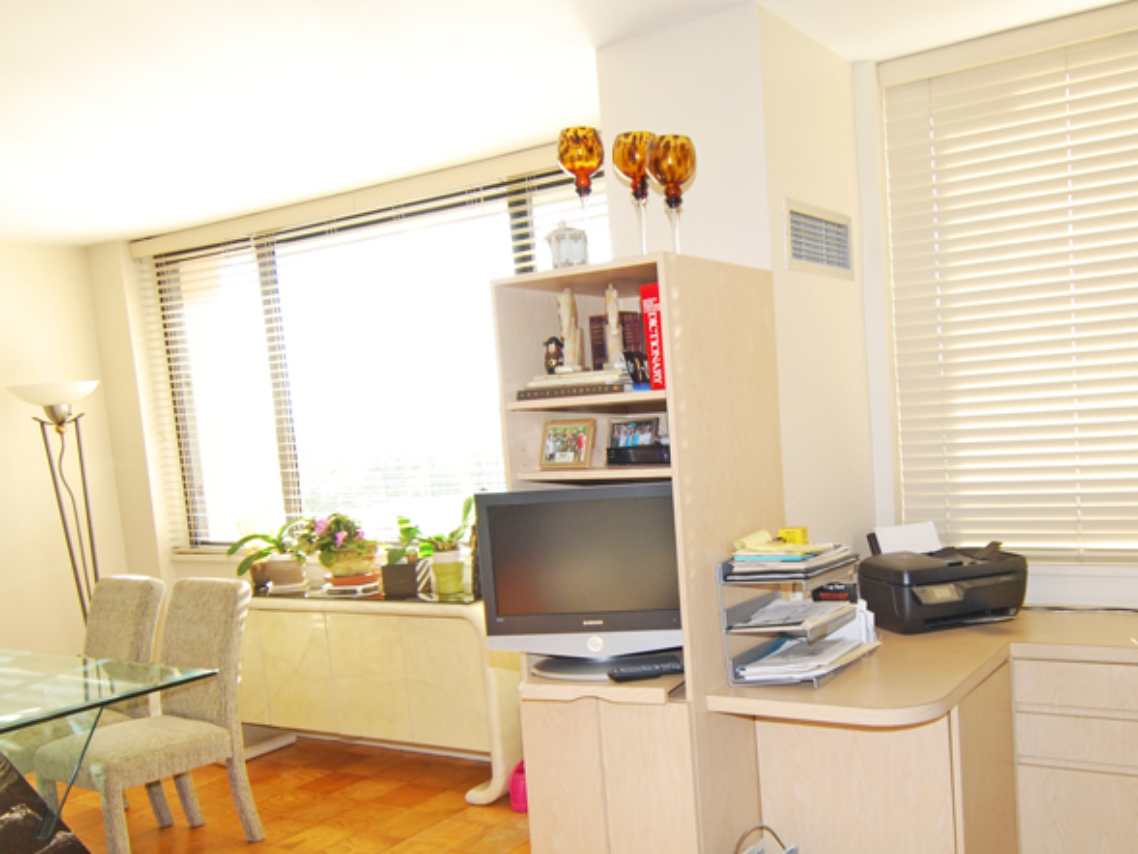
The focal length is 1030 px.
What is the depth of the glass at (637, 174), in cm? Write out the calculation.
Edges: (649, 132), (641, 252)
Actual span ≈ 31.3 cm
Span in pixels = sqrt((649 - 641)^2 + (252 - 132)^2) = 120 px
Depth = focal length * actual span / span in pixels = 1030 * 31.3 / 120 = 268.7 cm
